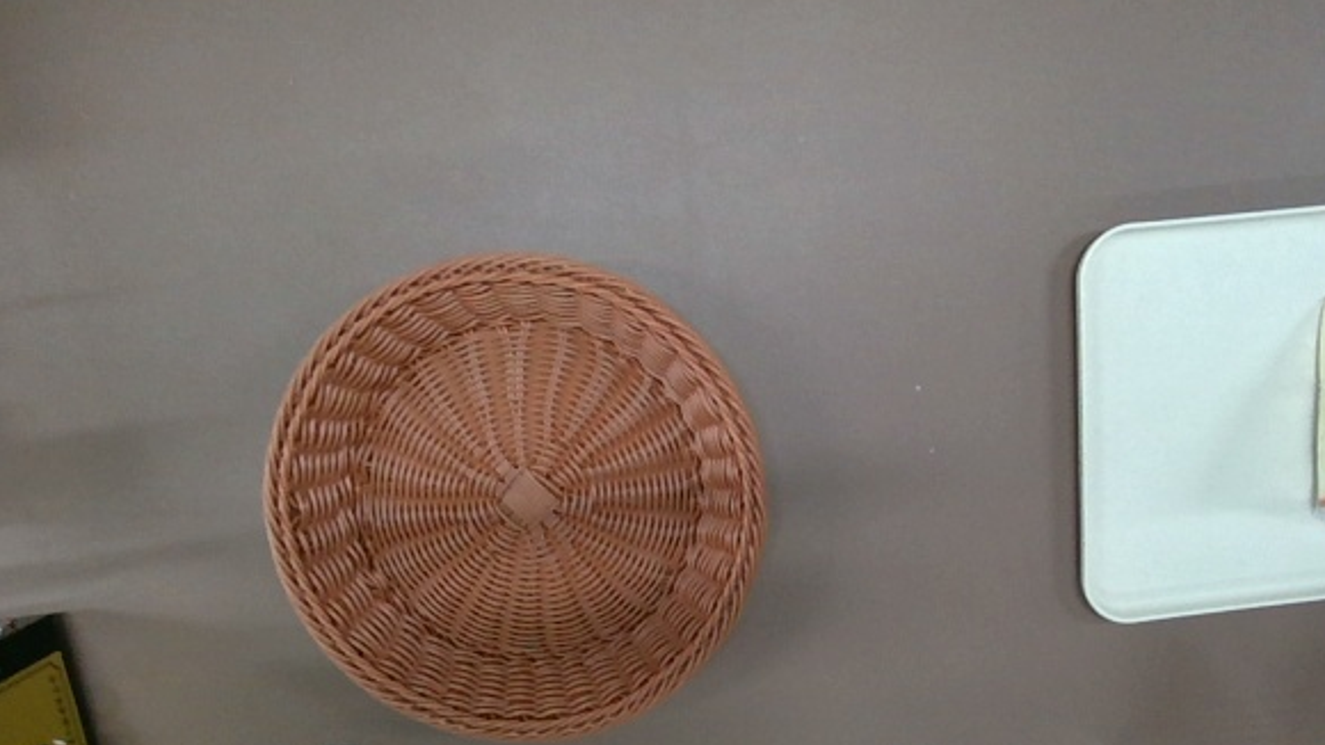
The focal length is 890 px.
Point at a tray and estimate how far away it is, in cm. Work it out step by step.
Position in the image: (1195, 426)
Opposite edges: (1249, 213), (1254, 606)
Size in the image = √((1254 - 1249)² + (606 - 213)²) = 393 px
Physical size ≈ 26.6 cm
Distance = focal length · physical size / size in the image = 890 · 26.6 / 393 = 60.2 cm
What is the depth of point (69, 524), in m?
0.563
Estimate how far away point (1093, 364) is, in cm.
57.8
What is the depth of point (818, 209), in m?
0.553
